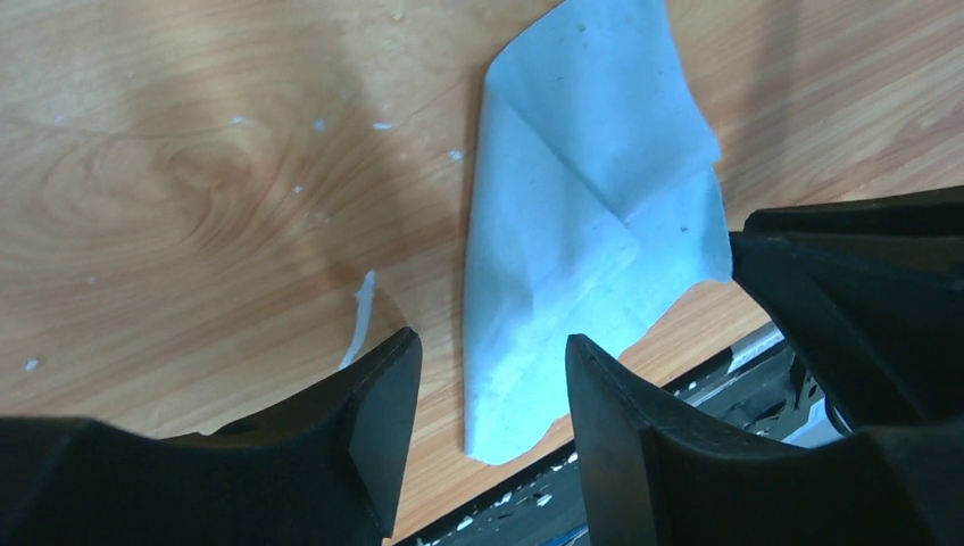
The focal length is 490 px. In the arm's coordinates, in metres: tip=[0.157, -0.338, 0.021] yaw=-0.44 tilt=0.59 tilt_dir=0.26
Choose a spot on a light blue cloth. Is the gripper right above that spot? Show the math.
Light blue cloth: at (597, 230)
Going straight down, the gripper lands at: (476, 325)
Gap right in the image ~ 0.042 m
Gap up in the image ~ 0.025 m
Image right, in the arm's axes = (cos(yaw), sin(yaw)) = (cos(-0.44), sin(-0.44)) = (0.905, -0.426)
Image up, in the arm's axes = (-sin(yaw), cos(yaw)) = (0.426, 0.905)
Move = gap right * image right + gap up * image up = 0.042 * (0.905, -0.426) + 0.025 * (0.426, 0.905) = (0.049, 0.005) m
New position = tip + move = (0.157, -0.338) + (0.049, 0.005) = (0.206, -0.333) m
Distance to move = sqrt(0.049**2 + 0.005**2) = 0.049 m
Lined up (within 0.02 m)? 0.049 >= 0.02, so no
